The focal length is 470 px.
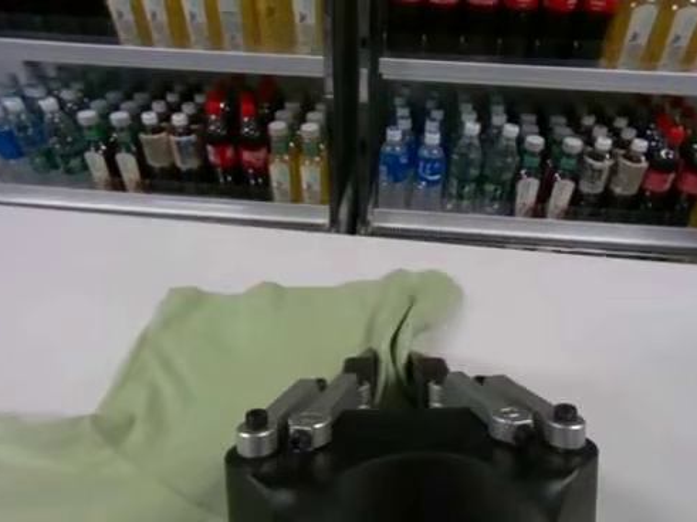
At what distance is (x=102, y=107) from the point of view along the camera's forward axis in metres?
1.070

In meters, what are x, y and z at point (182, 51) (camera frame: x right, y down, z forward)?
(-0.311, -0.394, 0.909)

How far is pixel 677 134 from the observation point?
0.927 metres

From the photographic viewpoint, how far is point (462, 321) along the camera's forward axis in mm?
511

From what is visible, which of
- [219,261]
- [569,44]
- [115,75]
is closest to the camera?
[219,261]

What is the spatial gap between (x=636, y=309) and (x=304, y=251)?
40.7 cm

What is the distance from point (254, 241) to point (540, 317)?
37.1cm

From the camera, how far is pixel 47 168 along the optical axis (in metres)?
1.149

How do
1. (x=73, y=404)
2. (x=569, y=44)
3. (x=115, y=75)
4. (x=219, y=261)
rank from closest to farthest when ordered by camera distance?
(x=73, y=404) → (x=219, y=261) → (x=569, y=44) → (x=115, y=75)

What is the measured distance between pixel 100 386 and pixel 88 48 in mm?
734

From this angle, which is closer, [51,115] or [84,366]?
[84,366]

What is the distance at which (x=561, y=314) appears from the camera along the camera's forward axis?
51.3cm

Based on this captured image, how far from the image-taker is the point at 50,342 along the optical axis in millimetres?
525

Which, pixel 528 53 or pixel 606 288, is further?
pixel 528 53

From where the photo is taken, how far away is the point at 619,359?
46.7 centimetres

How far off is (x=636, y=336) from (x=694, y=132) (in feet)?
2.352

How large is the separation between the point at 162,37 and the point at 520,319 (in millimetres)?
858

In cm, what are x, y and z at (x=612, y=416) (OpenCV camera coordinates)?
(25.0, 14.7, 42.1)

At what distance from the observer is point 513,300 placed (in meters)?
0.532

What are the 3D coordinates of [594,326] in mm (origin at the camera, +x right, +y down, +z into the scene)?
(272, 73, 498)

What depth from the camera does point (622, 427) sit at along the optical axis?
41.2cm

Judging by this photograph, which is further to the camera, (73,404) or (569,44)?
(569,44)

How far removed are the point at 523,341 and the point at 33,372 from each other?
50.8 centimetres
